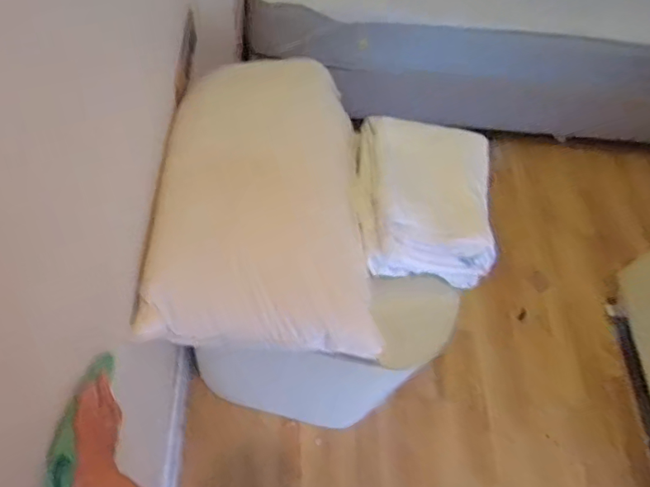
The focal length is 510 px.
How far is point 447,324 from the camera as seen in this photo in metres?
1.080

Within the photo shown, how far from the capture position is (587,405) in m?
1.413

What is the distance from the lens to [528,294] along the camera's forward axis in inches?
64.07

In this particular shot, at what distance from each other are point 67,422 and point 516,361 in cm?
129.8

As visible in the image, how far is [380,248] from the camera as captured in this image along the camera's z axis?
36.35 inches

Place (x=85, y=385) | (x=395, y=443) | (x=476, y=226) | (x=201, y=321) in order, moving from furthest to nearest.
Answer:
(x=395, y=443) → (x=476, y=226) → (x=201, y=321) → (x=85, y=385)

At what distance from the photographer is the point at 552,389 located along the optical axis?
146.7cm

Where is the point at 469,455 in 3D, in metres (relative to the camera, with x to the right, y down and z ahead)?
(0.427, 0.630, 1.544)

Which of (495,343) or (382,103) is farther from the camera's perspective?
(382,103)

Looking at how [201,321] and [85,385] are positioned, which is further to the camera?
[201,321]

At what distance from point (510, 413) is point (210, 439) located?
2.820ft

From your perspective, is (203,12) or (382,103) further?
(382,103)

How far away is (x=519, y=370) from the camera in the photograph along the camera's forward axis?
1503 millimetres

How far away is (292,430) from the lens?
1341 mm

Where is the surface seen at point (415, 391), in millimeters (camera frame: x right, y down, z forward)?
(268, 441, 1533)

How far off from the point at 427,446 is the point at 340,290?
93.4 centimetres

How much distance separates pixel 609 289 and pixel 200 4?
1.482 meters

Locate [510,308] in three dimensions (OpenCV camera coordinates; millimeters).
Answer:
(563, 198, 1593)

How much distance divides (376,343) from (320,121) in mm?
412

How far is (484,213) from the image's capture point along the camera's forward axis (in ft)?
3.219

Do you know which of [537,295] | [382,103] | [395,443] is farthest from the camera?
[382,103]

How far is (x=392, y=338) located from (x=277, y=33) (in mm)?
1000

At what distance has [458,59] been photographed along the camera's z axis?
1.438 metres
